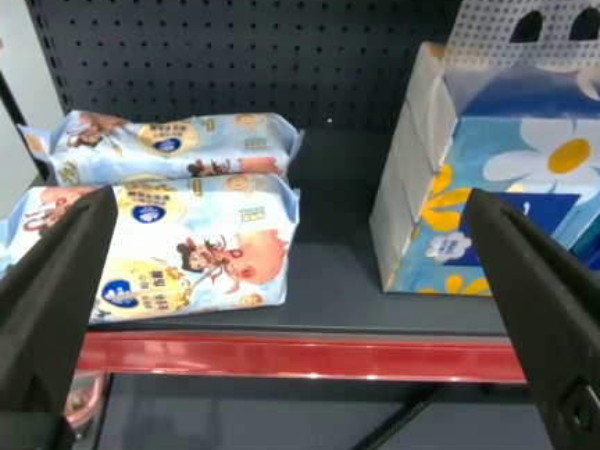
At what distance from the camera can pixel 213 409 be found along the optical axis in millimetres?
733

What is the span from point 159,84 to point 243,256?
11.99 inches

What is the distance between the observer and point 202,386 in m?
0.752

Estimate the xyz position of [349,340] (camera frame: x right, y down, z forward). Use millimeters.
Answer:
(43, 103, 415)

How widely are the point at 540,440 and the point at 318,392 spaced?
0.362 meters

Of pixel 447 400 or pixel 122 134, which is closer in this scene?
pixel 122 134

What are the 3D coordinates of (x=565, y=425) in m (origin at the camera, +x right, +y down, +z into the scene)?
(0.050, 0.038, 0.092)

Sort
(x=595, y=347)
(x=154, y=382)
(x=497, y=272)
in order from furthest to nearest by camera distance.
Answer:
(x=154, y=382), (x=497, y=272), (x=595, y=347)

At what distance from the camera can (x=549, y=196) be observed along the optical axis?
0.353 meters

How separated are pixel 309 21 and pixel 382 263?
10.63 inches

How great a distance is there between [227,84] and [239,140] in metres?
0.172

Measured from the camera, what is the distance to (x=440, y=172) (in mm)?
329

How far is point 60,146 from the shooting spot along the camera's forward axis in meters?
0.385

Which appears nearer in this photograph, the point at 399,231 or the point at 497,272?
the point at 497,272

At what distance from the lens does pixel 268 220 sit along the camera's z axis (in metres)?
0.345

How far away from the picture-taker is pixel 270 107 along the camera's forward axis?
57.1 centimetres

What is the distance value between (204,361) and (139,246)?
13.2 centimetres

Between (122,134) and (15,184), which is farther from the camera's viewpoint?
(15,184)

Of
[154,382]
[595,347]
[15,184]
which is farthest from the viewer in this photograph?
[15,184]

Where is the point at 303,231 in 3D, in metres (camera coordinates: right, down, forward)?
(0.003, 0.007, 0.481)

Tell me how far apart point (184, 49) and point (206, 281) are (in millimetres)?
297

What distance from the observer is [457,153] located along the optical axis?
12.50 inches

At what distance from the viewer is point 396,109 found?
0.579 meters
